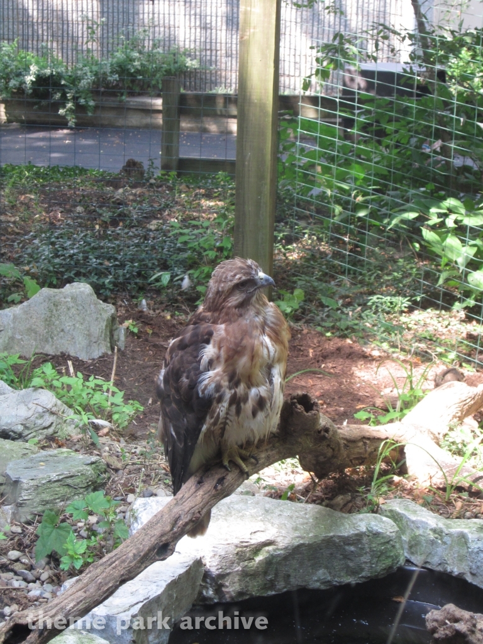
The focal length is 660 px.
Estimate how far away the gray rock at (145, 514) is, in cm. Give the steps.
Endpoints: (129, 534), (172, 496)
Real size ≈ 27.6 cm
Apparent size = √((172 - 129)² + (534 - 496)²) = 57 px
Depth = focal length · real size / apparent size = 660 · 27.6 / 57 = 319.6 cm
